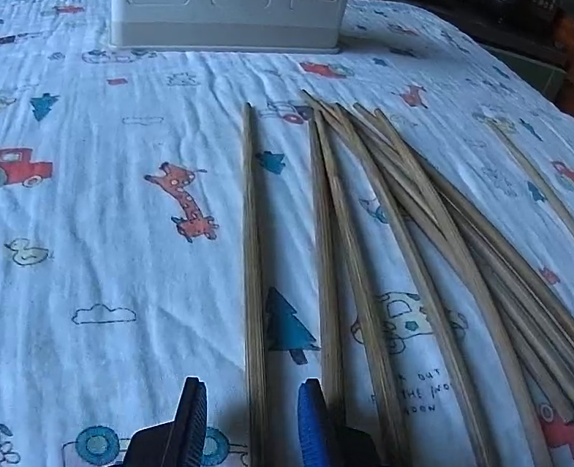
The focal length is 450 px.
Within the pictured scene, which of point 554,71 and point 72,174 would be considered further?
point 554,71

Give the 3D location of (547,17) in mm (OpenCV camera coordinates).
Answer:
(673, -567, 924)

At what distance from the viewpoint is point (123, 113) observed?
0.237 meters

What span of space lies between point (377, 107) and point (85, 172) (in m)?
0.196

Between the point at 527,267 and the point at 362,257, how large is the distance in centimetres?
9.0

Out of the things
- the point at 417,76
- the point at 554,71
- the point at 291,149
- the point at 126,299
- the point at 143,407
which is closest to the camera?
the point at 143,407

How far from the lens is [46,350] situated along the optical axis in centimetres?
12.9

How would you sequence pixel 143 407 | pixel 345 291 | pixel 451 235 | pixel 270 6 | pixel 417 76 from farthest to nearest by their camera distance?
1. pixel 417 76
2. pixel 270 6
3. pixel 451 235
4. pixel 345 291
5. pixel 143 407

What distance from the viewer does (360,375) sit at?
148mm

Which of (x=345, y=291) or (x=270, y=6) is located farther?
(x=270, y=6)

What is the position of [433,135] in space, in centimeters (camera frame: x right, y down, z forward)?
(9.9, -6.7, 29.0)

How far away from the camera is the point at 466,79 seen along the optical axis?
413 millimetres

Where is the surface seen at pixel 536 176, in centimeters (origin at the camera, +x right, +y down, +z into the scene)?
(17.8, -4.4, 28.5)

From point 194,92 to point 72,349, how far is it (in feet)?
0.602

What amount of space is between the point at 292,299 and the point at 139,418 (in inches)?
2.80

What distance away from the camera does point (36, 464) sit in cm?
10.2

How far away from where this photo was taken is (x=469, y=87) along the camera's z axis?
0.394 m

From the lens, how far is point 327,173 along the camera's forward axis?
222mm

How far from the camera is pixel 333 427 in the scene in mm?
92

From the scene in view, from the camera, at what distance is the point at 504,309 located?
0.598 ft

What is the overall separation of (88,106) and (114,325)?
0.153m

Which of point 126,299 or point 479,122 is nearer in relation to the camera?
point 126,299

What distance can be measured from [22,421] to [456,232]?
0.194 meters
